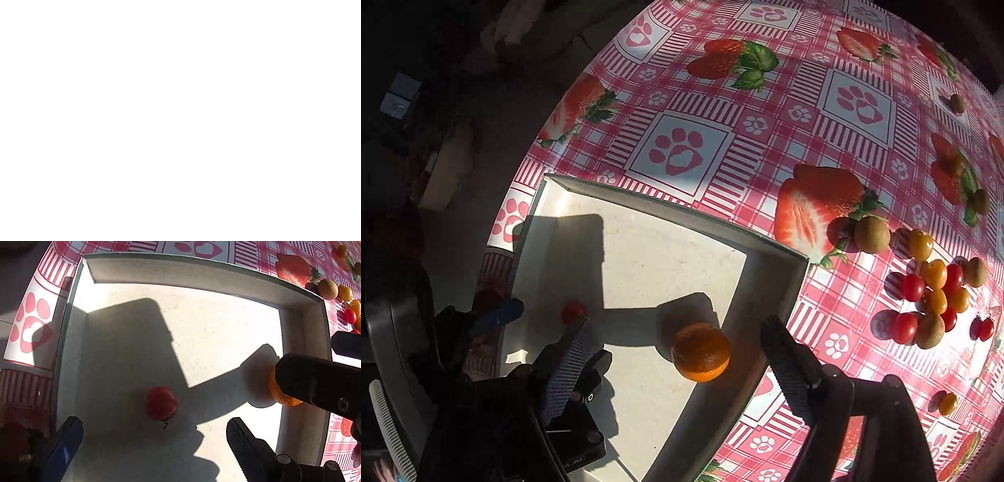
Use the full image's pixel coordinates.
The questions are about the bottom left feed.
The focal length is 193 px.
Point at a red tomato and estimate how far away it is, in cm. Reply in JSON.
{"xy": [162, 402], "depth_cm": 12.3}
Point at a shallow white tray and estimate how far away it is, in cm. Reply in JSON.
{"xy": [202, 271], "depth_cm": 13.2}
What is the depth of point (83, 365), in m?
0.146
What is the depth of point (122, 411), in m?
0.141
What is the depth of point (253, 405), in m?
0.140
